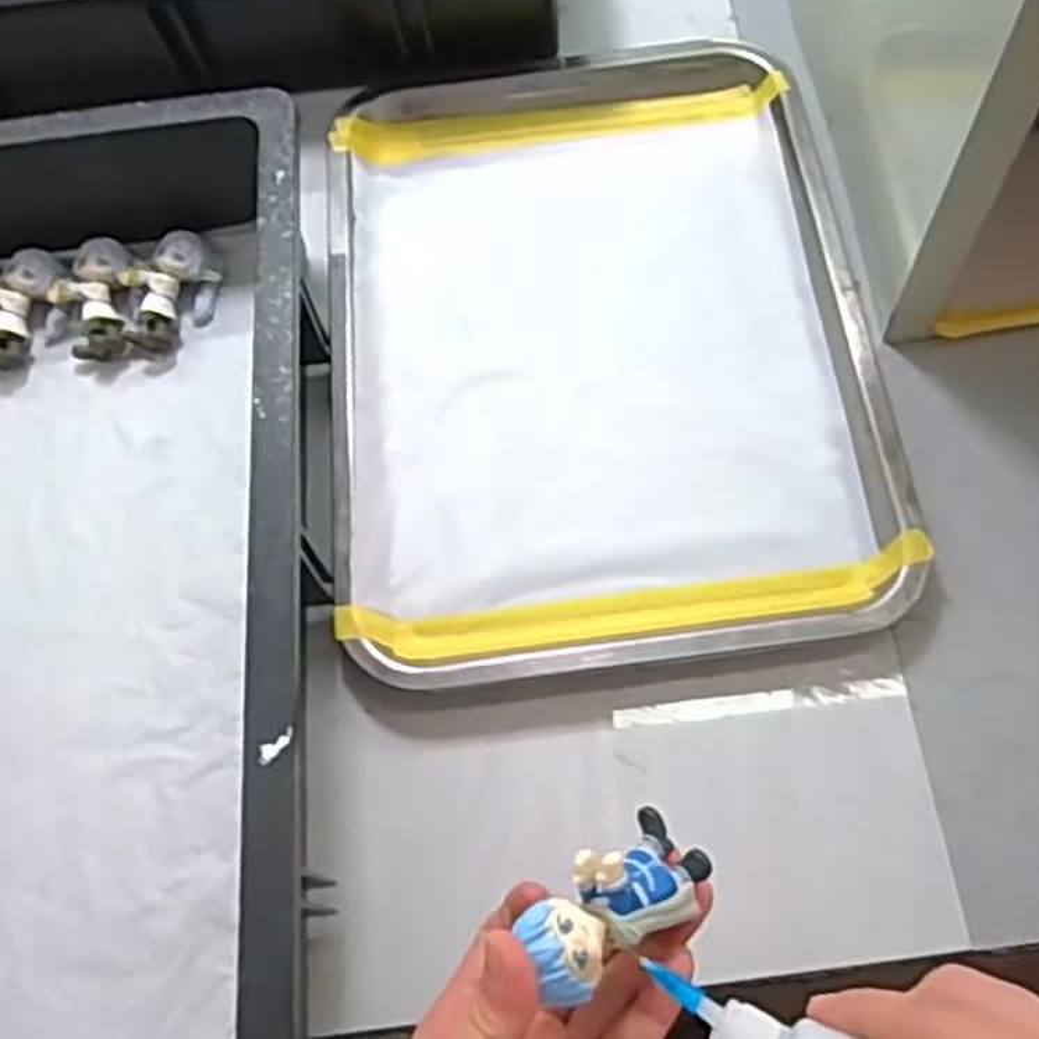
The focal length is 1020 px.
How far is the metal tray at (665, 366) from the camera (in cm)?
51.8
